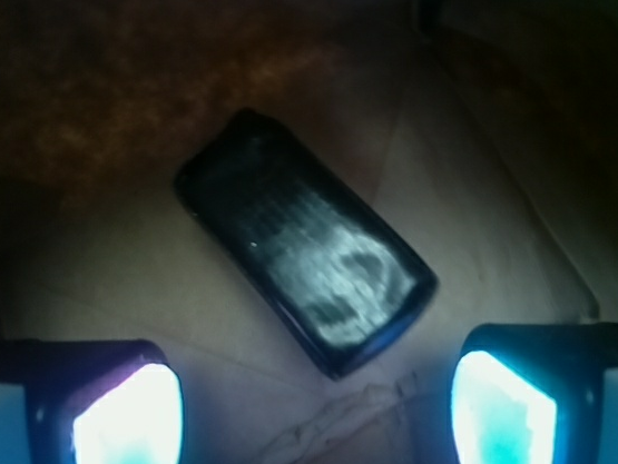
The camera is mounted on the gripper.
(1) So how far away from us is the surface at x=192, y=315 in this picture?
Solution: Looks like 9.8 centimetres.
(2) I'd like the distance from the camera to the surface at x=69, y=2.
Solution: It's 7.1 centimetres away.
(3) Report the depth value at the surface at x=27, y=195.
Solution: Around 9.8 centimetres.
